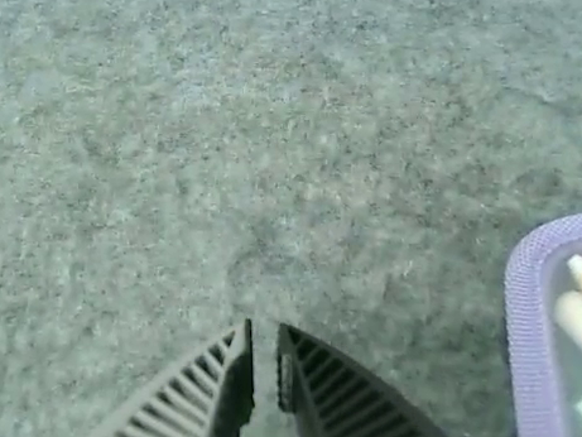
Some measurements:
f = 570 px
Prompt: I'd like the distance from the camera to pixel (383, 161). Tell me briefly.
Response: Roughly 7.5 inches from the viewpoint.

Prompt: Which is nearest the camera out of pixel (535, 377) and pixel (58, 273)? Tell me briefly.
Response: pixel (535, 377)

Prompt: Camera distance of pixel (187, 433)? Tell me briefly.
Response: Depth: 3.6 inches.

Prompt: If I'm looking through this camera, how far away is pixel (80, 316)? Tell me briefly.
Response: Maybe 6.7 inches.

Prompt: Between pixel (66, 129) and pixel (535, 377), what's the distance? Tell me briefly.
Response: ~6.7 inches

Prompt: Estimate the distance between the camera and pixel (496, 13). Tell me briefly.
Response: Somewhere near 8.6 inches.

